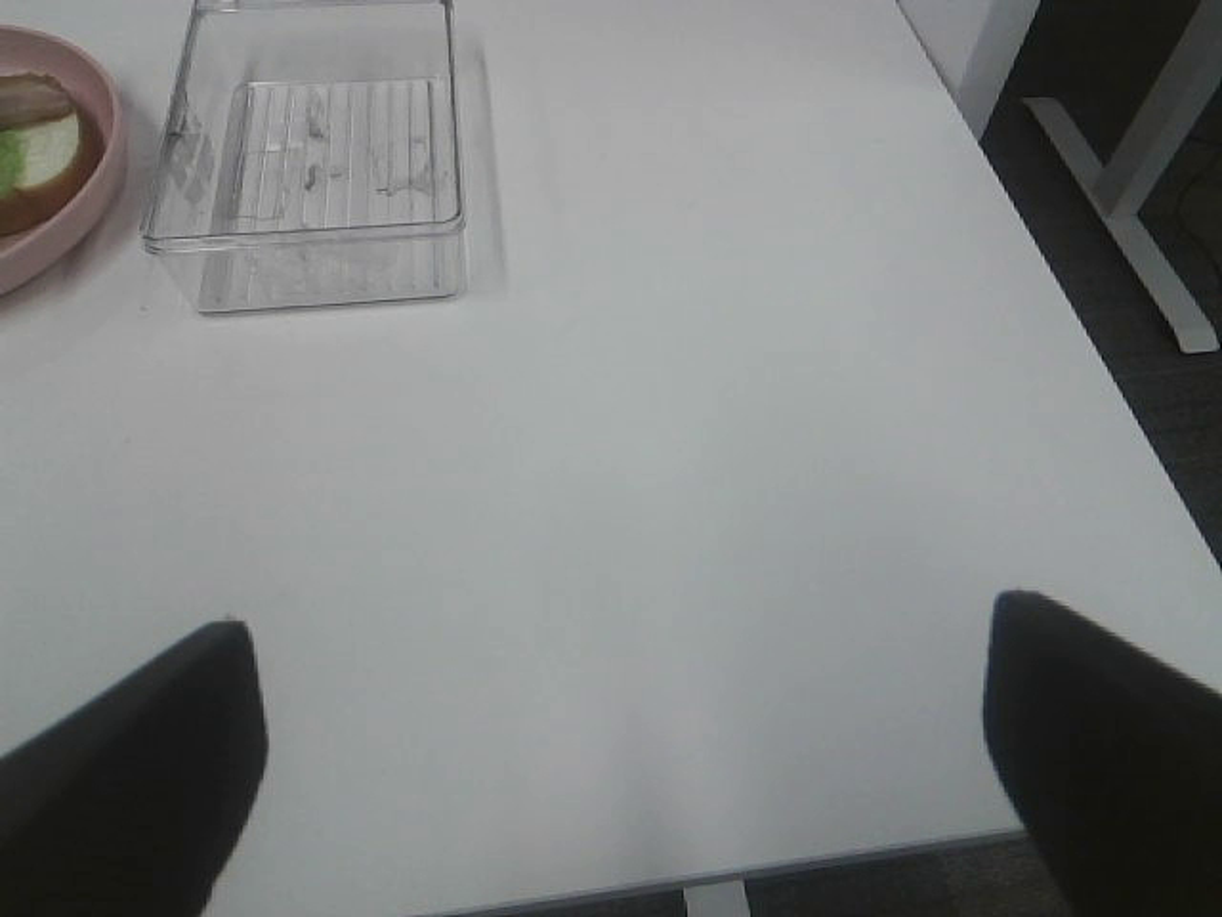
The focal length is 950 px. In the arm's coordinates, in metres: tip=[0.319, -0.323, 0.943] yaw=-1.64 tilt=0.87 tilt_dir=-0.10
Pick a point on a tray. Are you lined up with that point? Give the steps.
Tray: at (316, 153)
Going straight down, the gripper lands at: (570, 850)
Error right in the picture ≈ -0.135 m
Error up in the picture ≈ 0.338 m
Picture right, in the arm's axes = (cos(yaw), sin(yaw)) = (cos(-1.64), sin(-1.64)) = (-0.069, -0.998)
Picture up, in the arm's axes = (-sin(yaw), cos(yaw)) = (0.998, -0.069)
Move = error right × picture right + error up × picture up = -0.135 × (-0.069, -0.998) + 0.338 × (0.998, -0.069) = (0.347, 0.111) m
New position = tip + move = (0.319, -0.323) + (0.347, 0.111) = (0.666, -0.212) m
Distance to move = √(0.347² + 0.111²) = 0.364 m
Lined up (within 0.02 m)? 0.364 ≥ 0.02, so no
